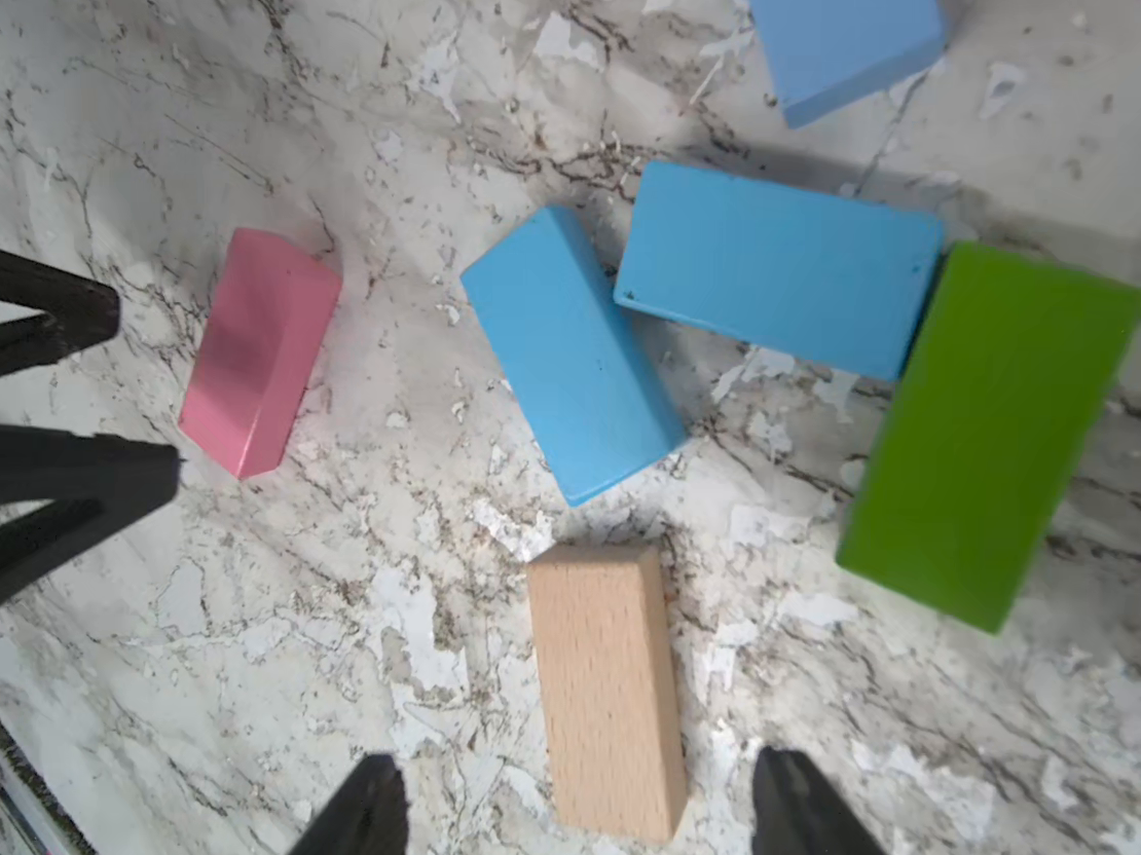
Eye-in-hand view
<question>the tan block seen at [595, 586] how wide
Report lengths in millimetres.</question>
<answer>I'd put it at 31 millimetres.</answer>
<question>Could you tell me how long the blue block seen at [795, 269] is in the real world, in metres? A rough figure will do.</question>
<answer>0.06 metres end to end.</answer>
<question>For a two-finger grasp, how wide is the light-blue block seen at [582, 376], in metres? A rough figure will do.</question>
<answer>0.03 metres wide.</answer>
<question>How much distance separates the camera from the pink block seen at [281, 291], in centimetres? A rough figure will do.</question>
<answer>18 centimetres.</answer>
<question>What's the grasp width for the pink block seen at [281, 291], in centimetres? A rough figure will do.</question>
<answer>3 centimetres or so.</answer>
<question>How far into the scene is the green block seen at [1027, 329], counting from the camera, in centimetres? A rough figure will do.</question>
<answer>About 12 centimetres from the camera.</answer>
